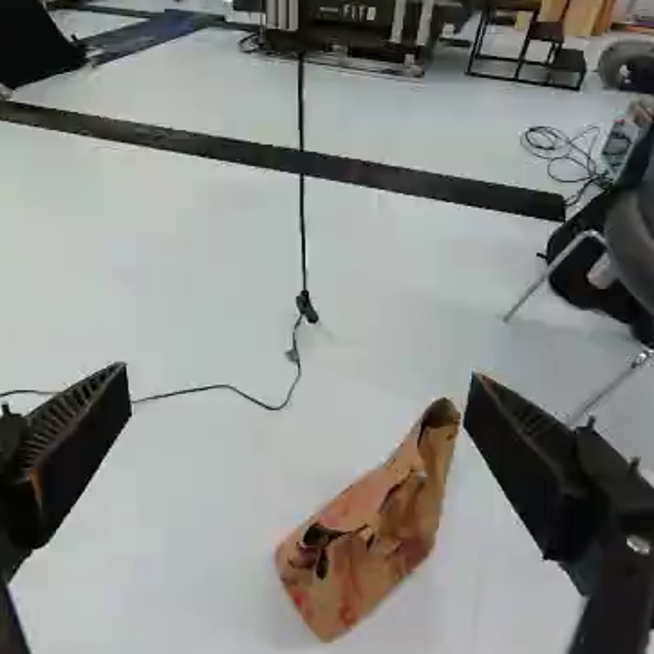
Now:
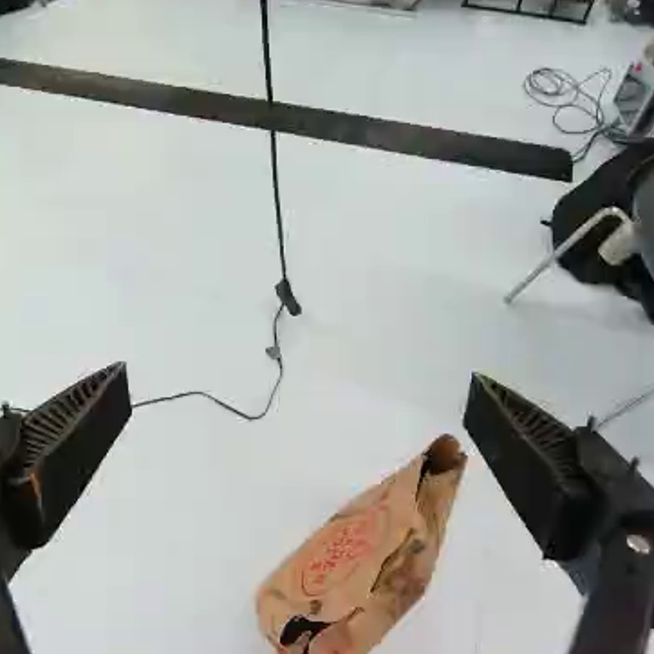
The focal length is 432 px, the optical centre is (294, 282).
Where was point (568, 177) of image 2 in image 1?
[562, 218]
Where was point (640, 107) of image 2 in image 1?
[625, 158]
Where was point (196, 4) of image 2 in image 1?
[227, 69]
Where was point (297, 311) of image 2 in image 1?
[314, 319]
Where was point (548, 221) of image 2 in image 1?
[543, 254]
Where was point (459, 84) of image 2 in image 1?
[462, 138]
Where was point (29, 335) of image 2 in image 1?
[77, 333]
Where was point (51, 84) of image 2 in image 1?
[99, 130]
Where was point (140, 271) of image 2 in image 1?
[174, 285]
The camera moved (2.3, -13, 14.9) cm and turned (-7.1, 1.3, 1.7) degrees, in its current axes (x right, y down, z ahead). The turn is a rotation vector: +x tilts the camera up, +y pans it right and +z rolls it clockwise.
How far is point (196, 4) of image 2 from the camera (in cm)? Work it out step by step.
In image 1: (227, 69)
Lens distortion: small
With the camera's turn undone = (227, 69) rotated by (7.1, -1.3, -1.7) degrees = (204, -1)
Parallax in x = 204 - 196 = 8 px, too small to triangulate
Depth ~ 311.2 cm
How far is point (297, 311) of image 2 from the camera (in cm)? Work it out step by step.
In image 1: (314, 319)
Lens distortion: small
With the camera's turn undone = (314, 319) rotated by (7.1, -1.3, -1.7) degrees = (304, 265)
Parallax in y = 265 - 311 = -46 px
Pixels from centre = 265 - 282 = -17 px
Depth = (focal length * move down - pixels from centre * move ahead) / parallax = (432 * (-13) - (-17) * 14.9) / (-46) = (-5616 - (-253.3)) / (-46) = -5362.7 / (-46) = 116.6 cm
